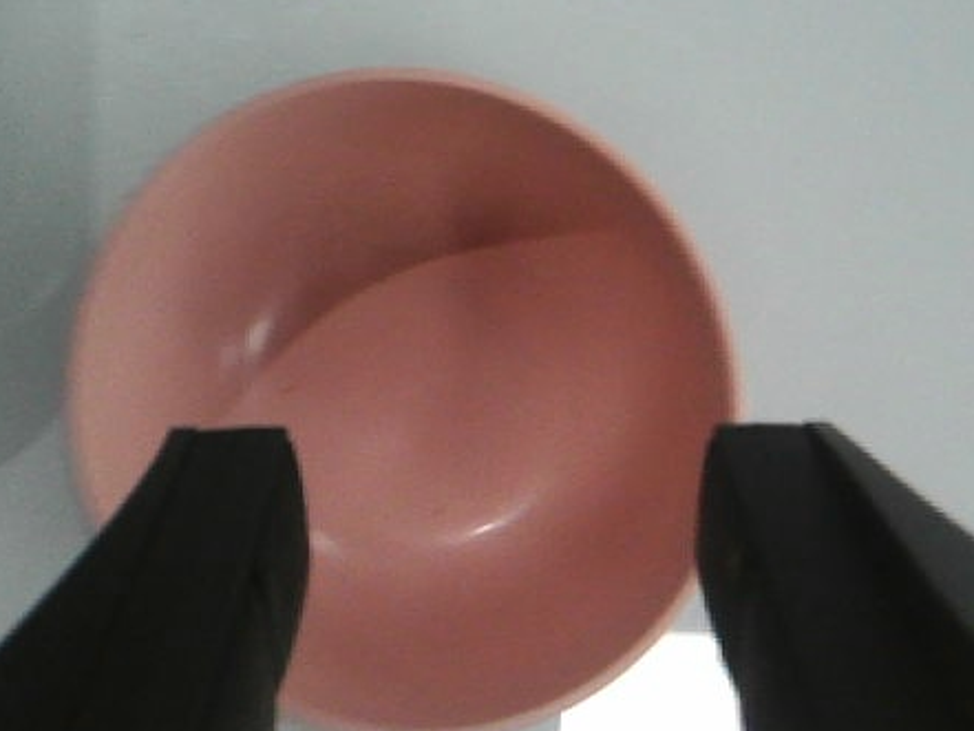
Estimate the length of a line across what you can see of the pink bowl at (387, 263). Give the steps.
True size ≈ 13.1 cm
Opposite edges: (178, 156), (653, 636)
Apparent size = √((653 - 178)² + (636 - 156)²) = 675 px
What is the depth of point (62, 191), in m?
0.267
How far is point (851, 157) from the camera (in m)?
0.272
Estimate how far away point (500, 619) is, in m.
0.224
